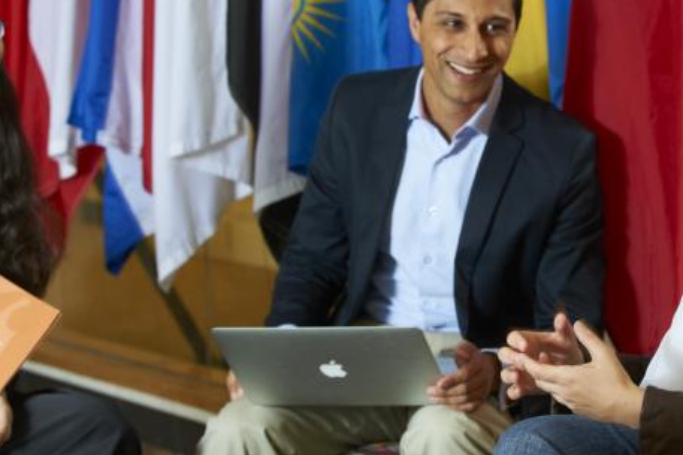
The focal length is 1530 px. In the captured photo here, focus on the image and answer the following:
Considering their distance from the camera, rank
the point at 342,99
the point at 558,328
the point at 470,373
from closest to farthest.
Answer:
the point at 558,328
the point at 470,373
the point at 342,99

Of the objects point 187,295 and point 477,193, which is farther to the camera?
point 187,295

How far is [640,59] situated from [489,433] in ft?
2.68

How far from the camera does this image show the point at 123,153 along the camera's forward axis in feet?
13.7

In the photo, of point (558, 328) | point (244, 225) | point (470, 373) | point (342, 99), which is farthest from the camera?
point (244, 225)

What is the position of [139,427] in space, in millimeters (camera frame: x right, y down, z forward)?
(-667, 663, 5154)

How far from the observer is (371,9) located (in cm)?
352

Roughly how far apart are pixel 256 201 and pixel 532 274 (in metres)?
0.91

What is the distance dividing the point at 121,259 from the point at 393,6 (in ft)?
3.79

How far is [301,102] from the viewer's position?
3566 millimetres

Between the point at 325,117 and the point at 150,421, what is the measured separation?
2.16 meters

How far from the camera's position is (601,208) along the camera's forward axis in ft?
9.77

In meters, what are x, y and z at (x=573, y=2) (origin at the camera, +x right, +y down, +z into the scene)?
(0.46, -0.45, 3.04)

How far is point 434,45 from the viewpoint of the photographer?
10.0ft

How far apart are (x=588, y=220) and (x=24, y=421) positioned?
1.12 m

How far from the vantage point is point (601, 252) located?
296cm

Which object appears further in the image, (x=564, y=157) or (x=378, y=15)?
(x=378, y=15)

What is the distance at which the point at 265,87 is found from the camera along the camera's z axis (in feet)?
12.0

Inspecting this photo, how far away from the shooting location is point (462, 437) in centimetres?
260

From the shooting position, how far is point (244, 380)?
2.82 meters

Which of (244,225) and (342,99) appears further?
(244,225)

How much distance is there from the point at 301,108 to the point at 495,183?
29.0 inches

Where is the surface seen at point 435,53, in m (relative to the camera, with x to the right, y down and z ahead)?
(0.19, -0.35, 3.04)
